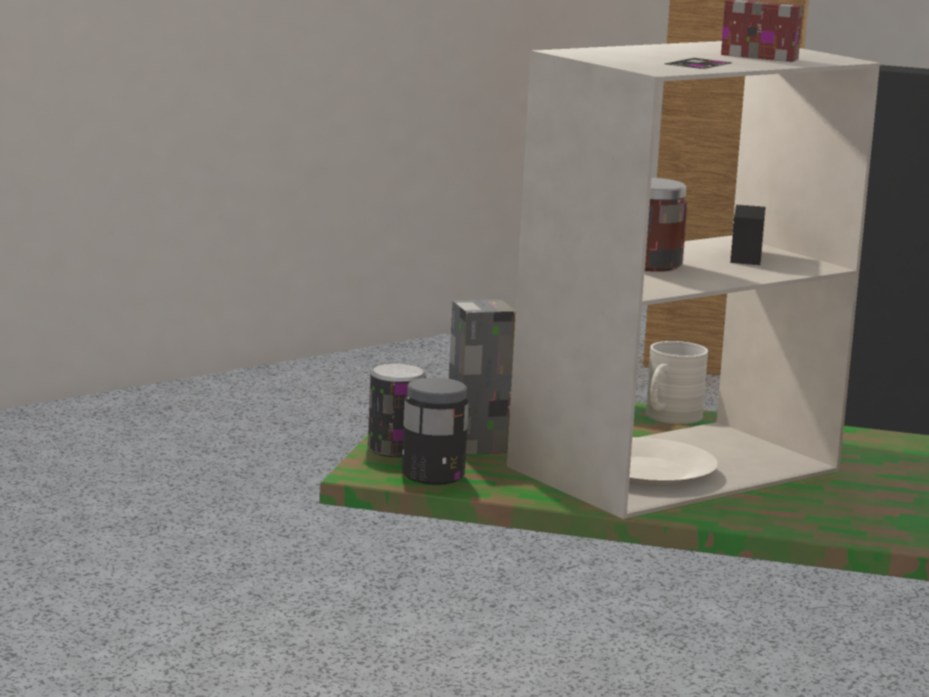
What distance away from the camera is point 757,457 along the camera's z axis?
2930mm

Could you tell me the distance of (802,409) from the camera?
2943mm

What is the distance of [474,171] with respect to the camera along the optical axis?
597.1 cm

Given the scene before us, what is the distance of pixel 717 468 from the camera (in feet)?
9.435

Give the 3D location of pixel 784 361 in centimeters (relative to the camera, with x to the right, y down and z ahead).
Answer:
(43.5, 1.8, 295.9)

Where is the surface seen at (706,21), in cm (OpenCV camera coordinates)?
(61.5, -83.2, 553.6)

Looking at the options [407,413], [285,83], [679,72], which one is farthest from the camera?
[285,83]

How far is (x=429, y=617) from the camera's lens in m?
4.039

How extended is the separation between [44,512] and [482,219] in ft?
6.313

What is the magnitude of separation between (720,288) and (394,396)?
1.496 feet

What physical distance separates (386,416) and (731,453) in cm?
47.6

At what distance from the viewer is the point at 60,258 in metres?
5.165

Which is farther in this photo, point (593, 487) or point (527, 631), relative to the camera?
point (527, 631)

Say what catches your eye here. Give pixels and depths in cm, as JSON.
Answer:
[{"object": "plate", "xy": [667, 462], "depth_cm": 287.8}, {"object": "mug", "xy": [676, 382], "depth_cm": 306.8}]

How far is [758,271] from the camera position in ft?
9.185

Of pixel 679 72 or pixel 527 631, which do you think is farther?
pixel 527 631

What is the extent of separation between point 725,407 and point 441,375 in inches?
102.36

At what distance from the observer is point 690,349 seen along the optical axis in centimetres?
313.0
